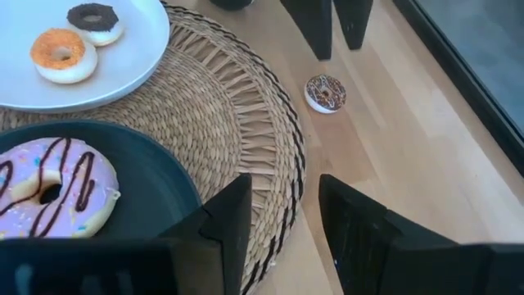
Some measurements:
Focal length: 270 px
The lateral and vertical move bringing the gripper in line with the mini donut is 60 millimeters to the right and 5 millimeters up.
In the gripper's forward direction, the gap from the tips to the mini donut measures 213 millimeters.
